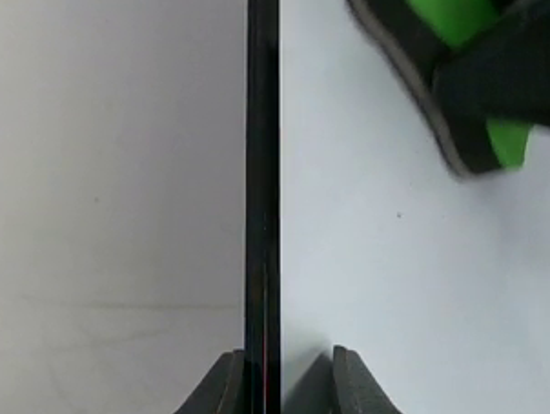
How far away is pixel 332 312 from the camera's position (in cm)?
15.7

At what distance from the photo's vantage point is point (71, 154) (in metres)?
0.347

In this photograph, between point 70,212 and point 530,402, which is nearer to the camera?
point 530,402

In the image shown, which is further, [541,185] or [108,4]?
[108,4]

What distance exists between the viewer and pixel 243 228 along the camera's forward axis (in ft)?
1.148

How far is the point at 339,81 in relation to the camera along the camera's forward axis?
0.592 ft

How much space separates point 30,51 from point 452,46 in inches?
9.47

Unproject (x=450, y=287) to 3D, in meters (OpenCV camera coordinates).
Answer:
(0.047, 0.022, 0.189)

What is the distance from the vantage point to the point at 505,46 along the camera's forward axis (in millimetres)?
175

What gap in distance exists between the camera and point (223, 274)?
34.1 cm

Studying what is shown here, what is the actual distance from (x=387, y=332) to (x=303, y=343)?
0.094ft

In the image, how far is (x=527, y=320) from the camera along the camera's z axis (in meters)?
0.209

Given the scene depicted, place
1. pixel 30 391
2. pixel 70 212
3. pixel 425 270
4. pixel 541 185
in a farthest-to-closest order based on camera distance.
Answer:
1. pixel 70 212
2. pixel 30 391
3. pixel 541 185
4. pixel 425 270

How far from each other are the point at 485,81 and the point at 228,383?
4.23 inches

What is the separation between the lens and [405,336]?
17.2 cm

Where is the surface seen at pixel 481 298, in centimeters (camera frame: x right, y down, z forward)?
(5.8, 2.6, 19.7)

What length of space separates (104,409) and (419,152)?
196mm

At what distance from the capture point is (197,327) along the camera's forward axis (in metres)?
0.331

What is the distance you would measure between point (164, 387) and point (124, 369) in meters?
0.020

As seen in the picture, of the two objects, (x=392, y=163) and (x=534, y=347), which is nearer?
(x=392, y=163)

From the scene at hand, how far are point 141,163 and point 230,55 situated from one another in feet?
0.244

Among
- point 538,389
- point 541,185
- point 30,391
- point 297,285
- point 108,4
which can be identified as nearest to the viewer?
point 297,285

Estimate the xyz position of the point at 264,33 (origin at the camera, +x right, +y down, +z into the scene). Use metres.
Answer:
(-0.002, -0.039, 0.167)
